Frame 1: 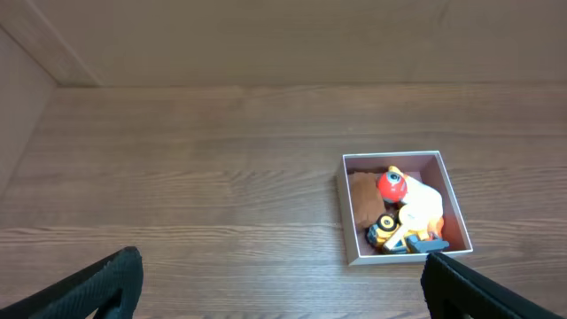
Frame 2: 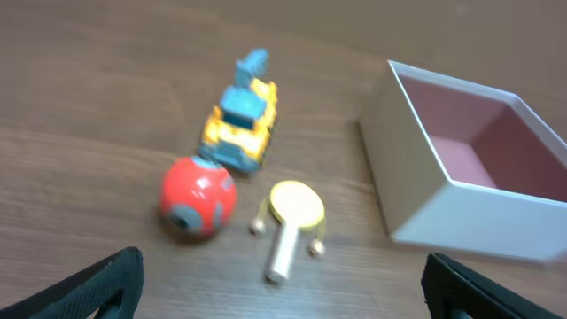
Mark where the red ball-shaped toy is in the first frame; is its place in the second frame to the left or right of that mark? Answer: Left
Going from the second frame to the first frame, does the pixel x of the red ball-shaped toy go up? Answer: Yes
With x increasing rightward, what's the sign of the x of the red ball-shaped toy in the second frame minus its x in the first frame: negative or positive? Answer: Negative
